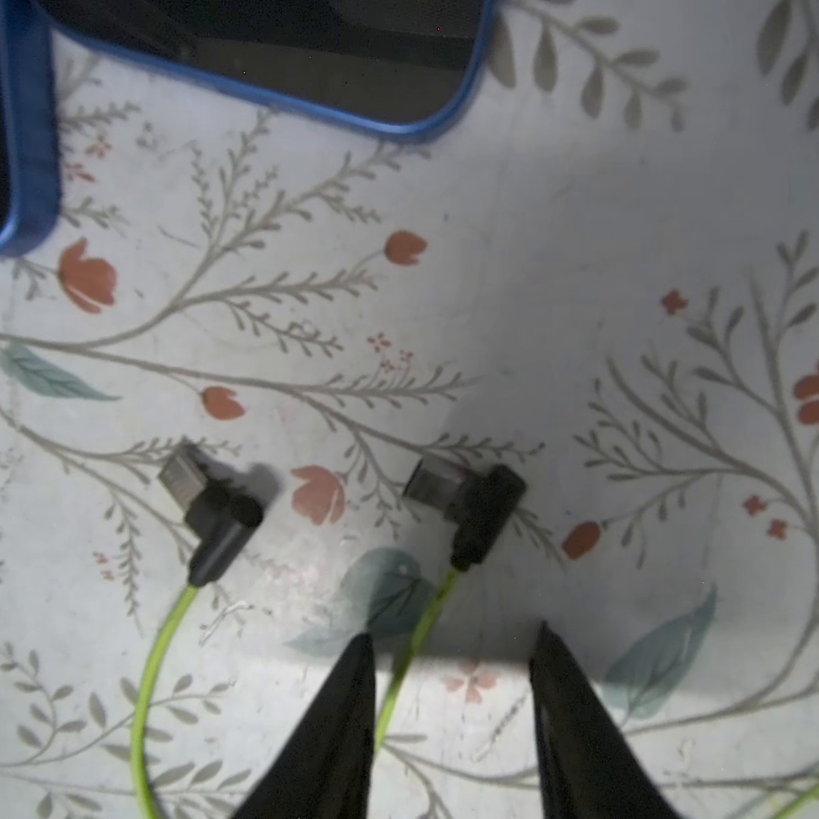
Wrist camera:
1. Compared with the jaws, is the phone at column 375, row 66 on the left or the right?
left
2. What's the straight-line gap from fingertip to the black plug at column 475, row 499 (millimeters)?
approximately 35 mm
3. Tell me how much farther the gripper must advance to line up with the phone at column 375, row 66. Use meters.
approximately 0.02 m
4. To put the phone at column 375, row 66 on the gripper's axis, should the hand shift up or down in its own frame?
up
